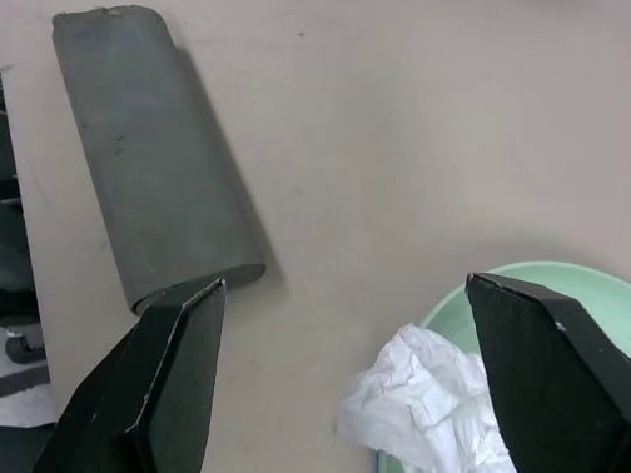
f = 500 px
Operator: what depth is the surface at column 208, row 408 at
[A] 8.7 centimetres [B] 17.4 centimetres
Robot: A
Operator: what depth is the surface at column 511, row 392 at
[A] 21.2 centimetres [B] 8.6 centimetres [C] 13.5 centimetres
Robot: B
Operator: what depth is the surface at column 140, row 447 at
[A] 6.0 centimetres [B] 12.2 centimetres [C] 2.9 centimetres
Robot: A
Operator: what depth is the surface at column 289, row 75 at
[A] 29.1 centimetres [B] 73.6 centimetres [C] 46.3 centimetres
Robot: A
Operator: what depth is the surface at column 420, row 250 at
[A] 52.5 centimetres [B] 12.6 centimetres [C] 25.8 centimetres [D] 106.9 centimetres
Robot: C
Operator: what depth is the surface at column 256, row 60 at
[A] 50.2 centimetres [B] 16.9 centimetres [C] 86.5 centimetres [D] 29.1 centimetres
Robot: D
